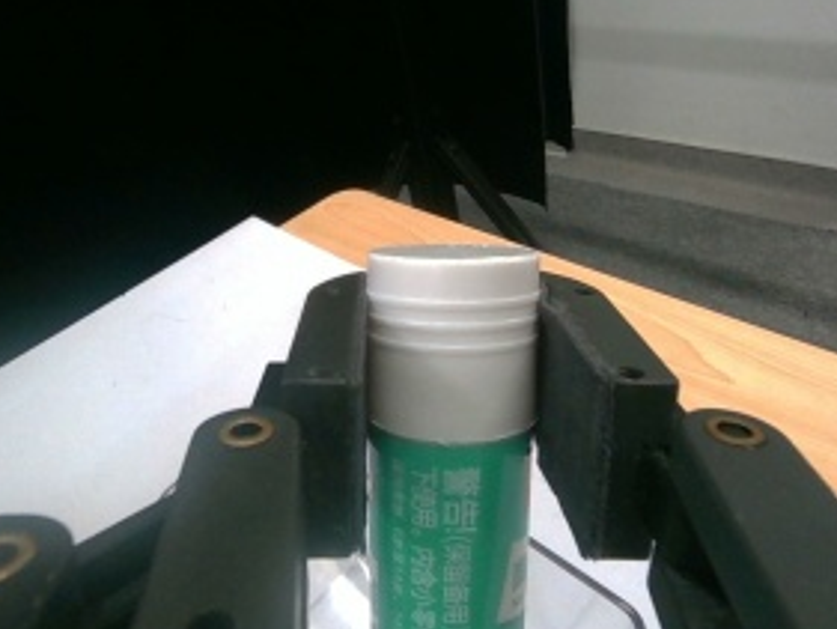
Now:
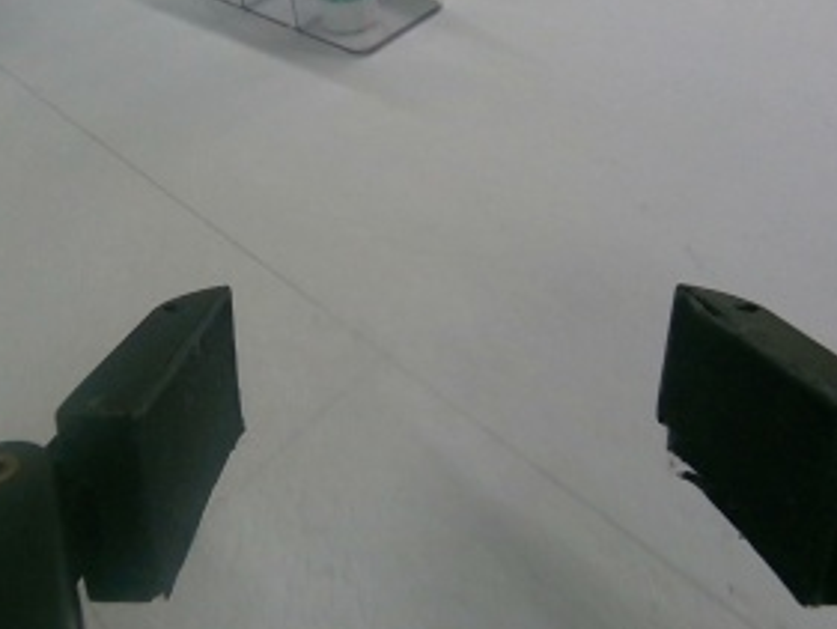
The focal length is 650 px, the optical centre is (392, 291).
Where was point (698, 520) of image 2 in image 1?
out of view
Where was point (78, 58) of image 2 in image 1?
out of view
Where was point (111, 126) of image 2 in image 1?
out of view
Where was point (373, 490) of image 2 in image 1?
out of view
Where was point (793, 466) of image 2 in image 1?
on the gripper
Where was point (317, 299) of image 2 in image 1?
out of view
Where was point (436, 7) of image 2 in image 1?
out of view
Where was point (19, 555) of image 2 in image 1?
on the gripper
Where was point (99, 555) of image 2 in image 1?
on the gripper
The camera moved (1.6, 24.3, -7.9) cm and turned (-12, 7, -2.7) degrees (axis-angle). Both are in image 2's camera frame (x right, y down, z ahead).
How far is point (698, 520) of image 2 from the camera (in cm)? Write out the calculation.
Same point in image 1: out of view, so can't triangulate
Estimated depth ≈ 14.5 cm
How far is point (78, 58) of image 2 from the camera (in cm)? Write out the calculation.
Same point in image 1: out of view, so can't triangulate
Estimated depth ≈ 31.4 cm
